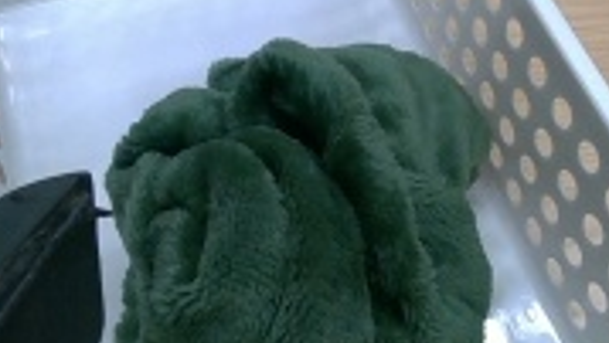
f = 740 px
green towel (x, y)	(301, 310)
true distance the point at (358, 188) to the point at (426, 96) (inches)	2.7
